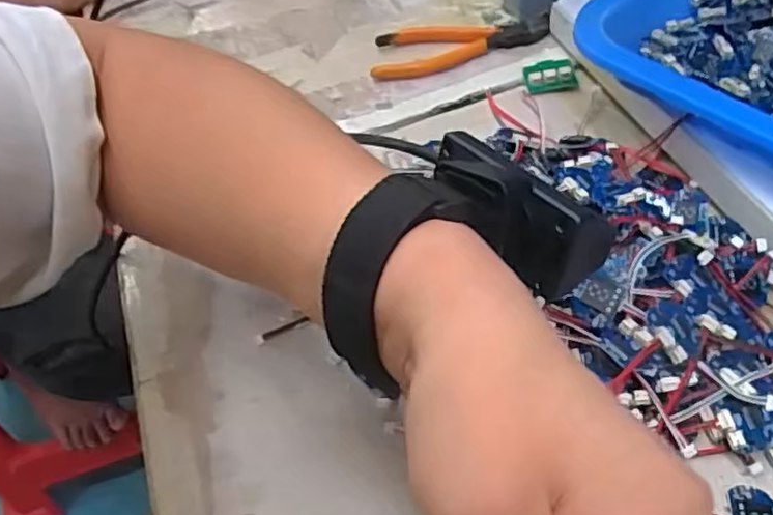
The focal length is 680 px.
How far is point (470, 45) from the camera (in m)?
0.492
